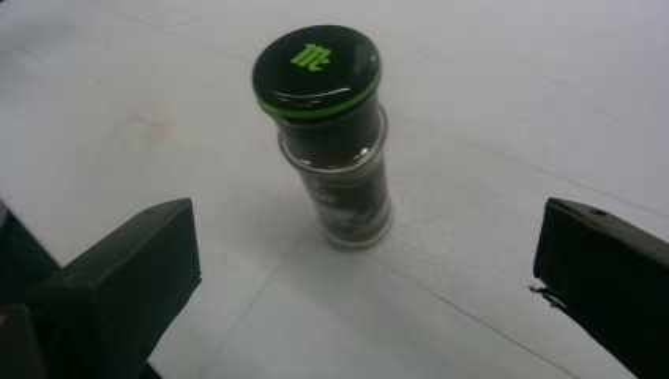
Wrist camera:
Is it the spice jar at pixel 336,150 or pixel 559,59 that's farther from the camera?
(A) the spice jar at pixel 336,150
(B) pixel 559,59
B
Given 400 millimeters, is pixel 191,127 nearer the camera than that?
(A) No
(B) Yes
B
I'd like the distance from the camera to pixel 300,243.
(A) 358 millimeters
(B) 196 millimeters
B
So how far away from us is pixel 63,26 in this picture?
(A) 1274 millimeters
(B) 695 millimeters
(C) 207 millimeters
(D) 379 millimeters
D
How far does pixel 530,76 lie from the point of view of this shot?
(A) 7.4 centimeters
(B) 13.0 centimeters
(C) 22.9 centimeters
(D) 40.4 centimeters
C
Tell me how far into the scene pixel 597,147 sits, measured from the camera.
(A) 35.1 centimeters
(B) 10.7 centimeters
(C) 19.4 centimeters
C
